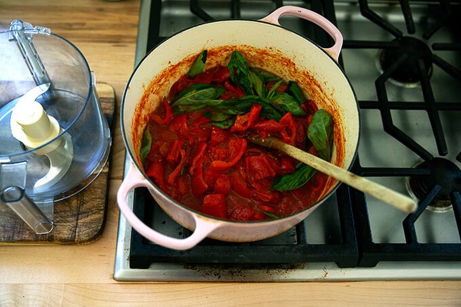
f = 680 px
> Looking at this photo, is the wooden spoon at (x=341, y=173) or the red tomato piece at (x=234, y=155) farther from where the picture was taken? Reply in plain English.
The red tomato piece, I'd say.
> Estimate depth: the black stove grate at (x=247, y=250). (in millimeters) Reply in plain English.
About 829 mm from the camera.
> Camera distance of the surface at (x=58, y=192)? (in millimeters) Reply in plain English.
Around 854 mm.
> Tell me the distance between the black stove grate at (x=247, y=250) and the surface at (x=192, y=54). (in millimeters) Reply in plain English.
It comes to 270 mm.
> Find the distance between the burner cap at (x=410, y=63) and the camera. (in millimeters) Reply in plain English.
Close to 956 mm.
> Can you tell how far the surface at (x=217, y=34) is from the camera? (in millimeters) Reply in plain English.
Somewhere near 892 mm.
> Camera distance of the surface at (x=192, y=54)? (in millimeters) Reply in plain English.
Estimated at 907 mm.
